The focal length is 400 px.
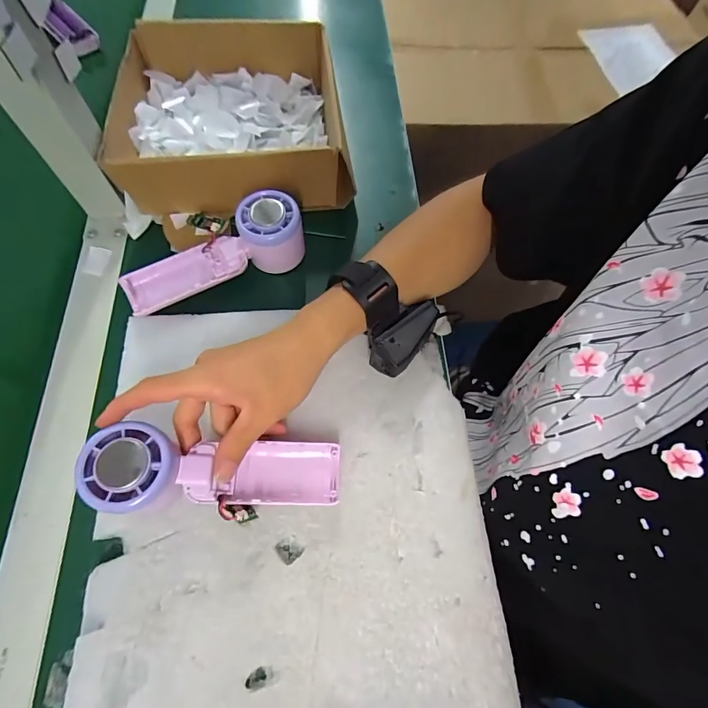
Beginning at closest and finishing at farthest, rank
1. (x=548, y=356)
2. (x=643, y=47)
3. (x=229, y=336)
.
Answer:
1. (x=548, y=356)
2. (x=229, y=336)
3. (x=643, y=47)

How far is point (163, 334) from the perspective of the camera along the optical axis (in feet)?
1.126

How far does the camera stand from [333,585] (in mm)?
277

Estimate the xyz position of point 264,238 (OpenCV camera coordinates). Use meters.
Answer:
(-0.077, -0.099, 0.340)

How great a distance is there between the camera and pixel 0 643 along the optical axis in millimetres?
261

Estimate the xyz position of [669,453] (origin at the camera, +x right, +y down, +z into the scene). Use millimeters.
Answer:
(154, 49, 194)

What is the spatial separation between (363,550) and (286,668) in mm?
85

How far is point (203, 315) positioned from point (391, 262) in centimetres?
17.2

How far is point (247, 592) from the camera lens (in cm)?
27.4

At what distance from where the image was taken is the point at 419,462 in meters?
0.310

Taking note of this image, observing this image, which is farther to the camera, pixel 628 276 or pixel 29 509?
pixel 29 509

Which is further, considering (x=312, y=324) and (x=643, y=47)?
(x=643, y=47)

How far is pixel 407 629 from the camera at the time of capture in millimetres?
268

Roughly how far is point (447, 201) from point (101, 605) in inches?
16.02

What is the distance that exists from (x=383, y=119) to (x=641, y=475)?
1.477 feet

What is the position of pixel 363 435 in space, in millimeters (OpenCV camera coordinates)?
(7, 65, 319)

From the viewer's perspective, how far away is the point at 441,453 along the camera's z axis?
0.315 meters

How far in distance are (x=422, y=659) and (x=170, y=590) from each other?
175mm

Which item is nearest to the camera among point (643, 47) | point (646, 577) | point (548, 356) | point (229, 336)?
point (646, 577)

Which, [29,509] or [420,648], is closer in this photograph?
[420,648]

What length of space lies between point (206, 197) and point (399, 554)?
1.180 ft

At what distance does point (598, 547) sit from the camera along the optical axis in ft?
0.744

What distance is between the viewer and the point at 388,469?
12.15 inches
